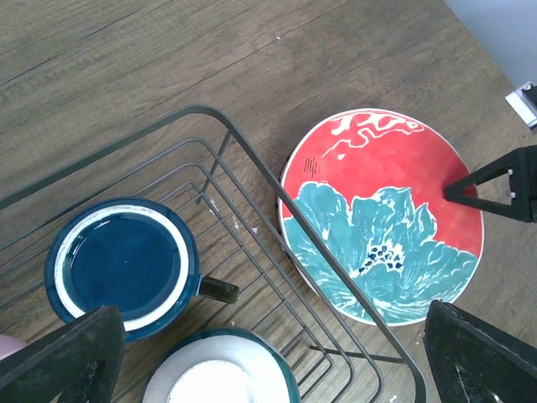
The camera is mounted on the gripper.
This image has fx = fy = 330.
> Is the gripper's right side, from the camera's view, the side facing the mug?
no
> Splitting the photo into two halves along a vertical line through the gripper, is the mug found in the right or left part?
left
